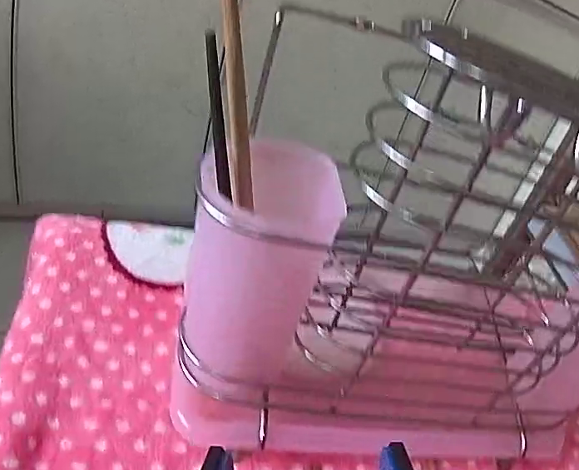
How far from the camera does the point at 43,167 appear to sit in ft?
3.20

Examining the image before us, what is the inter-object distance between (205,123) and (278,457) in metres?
0.81

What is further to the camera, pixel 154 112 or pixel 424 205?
pixel 424 205

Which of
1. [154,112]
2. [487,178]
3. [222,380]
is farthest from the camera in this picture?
[487,178]

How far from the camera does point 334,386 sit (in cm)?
28.9

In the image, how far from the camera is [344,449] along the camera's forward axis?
269 mm

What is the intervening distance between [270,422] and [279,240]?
12.2 cm

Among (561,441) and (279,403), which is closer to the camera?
(279,403)

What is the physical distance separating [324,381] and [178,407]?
87mm

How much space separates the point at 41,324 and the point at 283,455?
6.91 inches

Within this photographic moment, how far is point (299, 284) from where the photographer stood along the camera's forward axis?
0.21 metres

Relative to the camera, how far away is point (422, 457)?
0.993 feet

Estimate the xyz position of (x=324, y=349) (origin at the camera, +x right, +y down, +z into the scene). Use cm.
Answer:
(2.1, 7.0, 30.7)

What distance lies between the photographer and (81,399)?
276 millimetres

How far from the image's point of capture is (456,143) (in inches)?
44.03

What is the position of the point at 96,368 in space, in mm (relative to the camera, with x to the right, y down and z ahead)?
(-120, 79, 295)

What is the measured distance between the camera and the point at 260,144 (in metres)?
0.23

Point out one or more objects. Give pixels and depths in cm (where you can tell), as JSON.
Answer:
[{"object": "pink utensil rack", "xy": [397, 299]}, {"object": "dark chopstick", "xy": [216, 108], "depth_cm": 19.8}, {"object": "pink dotted cloth", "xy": [115, 432], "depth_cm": 26.7}, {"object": "wooden chopstick", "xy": [232, 42], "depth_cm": 18.9}]
